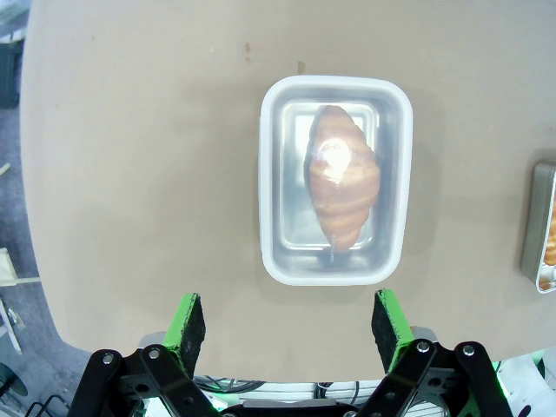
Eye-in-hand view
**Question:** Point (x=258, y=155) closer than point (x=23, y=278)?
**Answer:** yes

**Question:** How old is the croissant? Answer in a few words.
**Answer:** Can't tell from the photo.

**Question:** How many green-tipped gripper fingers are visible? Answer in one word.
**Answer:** Two

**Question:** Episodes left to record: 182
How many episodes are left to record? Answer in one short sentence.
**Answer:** There are 182 episodes left to record.

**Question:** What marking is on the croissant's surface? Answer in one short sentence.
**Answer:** It has ridged bands running across it.

